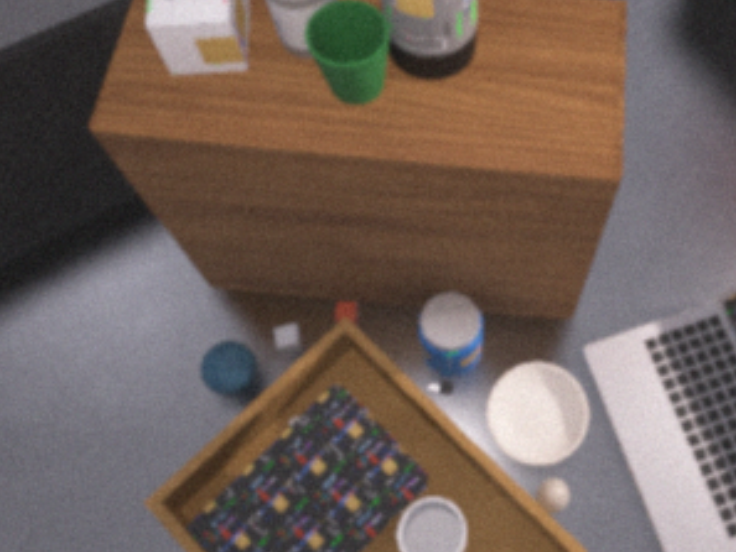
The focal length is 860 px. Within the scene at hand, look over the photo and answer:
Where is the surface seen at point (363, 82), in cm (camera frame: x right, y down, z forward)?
(-0.4, -17.4, 77.9)

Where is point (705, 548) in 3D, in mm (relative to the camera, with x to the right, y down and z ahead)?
(404, 329, 1016)

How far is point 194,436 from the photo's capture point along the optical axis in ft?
3.773

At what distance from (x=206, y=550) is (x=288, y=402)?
0.200 m

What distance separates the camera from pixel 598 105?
798mm

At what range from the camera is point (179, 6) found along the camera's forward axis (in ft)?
2.586

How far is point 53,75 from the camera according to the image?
1124mm

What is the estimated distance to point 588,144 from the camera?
0.783m

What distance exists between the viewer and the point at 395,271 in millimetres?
1067

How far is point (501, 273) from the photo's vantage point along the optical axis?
1.025 metres

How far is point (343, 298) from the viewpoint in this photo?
1.189 meters

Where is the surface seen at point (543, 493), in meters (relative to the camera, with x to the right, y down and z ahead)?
(0.211, 0.260, 1.039)

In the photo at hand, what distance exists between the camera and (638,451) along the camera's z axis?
1.065 m
